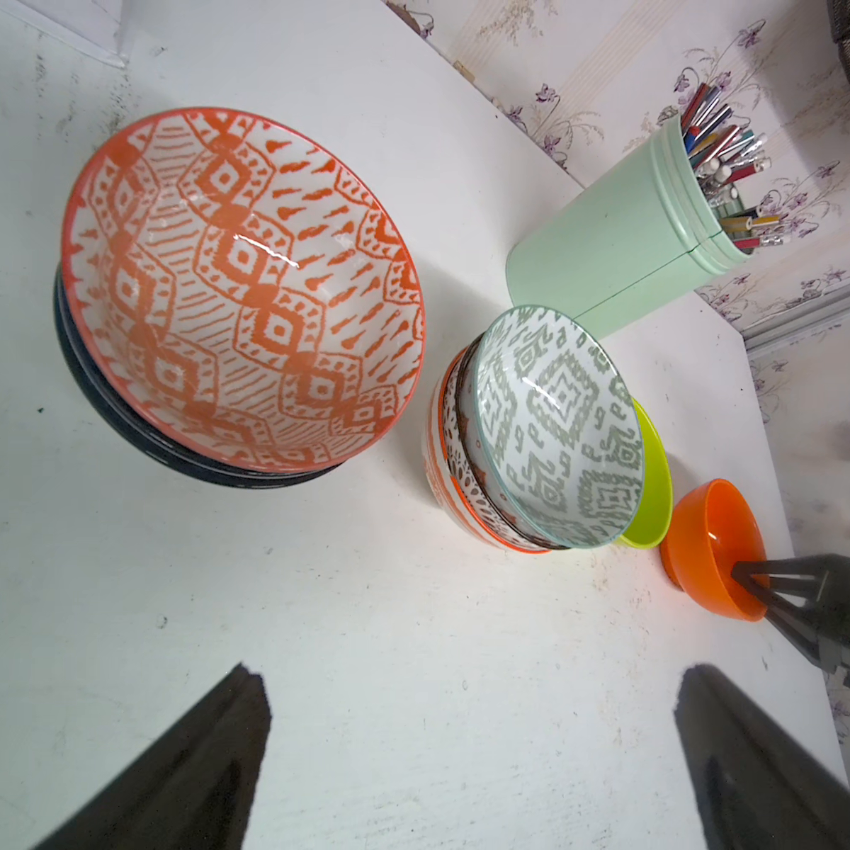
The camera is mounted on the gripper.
* **side shift to align with the orange-white patterned bowl at (241, 281):** 98 mm to the left.
* **forward distance from the gripper tips along the gripper's pointing direction to the orange-white patterned bowl at (241, 281):** 139 mm.
* **L/R offset from the jaws to the pen cup at (634, 243):** 105 mm to the right.
* **gripper advance needed to reach the pen cup at (634, 243):** 273 mm.
* **Tool tip up/down in camera frame to the orange-white patterned bowl at (241, 281):** Up.
